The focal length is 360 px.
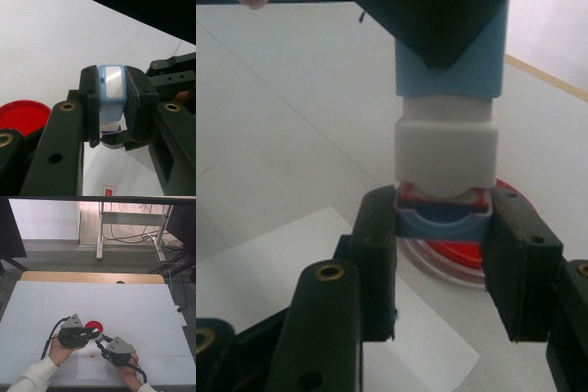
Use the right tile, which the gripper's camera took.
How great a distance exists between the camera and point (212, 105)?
0.254m

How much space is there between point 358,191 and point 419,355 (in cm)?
10.0

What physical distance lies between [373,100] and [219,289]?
0.200m

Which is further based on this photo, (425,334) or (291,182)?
(291,182)

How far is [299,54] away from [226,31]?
7.9cm

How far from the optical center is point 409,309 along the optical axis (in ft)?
0.514

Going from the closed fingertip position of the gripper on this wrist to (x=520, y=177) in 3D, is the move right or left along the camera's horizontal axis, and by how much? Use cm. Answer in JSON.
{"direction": "right", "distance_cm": 7.8}

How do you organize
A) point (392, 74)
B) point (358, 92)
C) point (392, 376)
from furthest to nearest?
point (392, 74) > point (358, 92) > point (392, 376)

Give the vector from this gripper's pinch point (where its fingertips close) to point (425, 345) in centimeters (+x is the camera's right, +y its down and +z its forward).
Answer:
(0.0, 5.5, 3.3)

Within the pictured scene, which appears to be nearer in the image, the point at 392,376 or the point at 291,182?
the point at 392,376

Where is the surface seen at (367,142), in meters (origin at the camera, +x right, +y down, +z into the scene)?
(-0.017, -0.037, 0.251)

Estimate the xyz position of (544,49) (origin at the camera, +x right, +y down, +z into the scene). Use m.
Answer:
(0.686, -0.656, 1.556)

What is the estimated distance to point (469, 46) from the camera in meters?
0.085

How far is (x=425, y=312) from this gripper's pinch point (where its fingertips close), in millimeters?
64

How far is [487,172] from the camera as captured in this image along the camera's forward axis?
82 millimetres

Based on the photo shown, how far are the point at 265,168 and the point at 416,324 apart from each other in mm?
126

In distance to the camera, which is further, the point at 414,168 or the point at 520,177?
the point at 520,177

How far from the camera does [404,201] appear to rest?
87 mm

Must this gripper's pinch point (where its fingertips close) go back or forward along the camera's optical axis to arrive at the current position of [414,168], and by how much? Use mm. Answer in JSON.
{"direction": "back", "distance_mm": 28}

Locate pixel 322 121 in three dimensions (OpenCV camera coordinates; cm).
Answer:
(-5.0, -5.4, 26.2)

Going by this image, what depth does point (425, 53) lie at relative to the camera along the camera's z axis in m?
0.085

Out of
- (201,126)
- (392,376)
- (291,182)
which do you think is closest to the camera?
(392,376)

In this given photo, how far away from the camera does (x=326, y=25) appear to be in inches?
16.58

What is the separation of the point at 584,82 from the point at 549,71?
0.159 metres

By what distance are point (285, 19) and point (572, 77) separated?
4.861ft

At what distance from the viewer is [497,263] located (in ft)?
0.271

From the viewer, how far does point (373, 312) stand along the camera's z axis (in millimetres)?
71
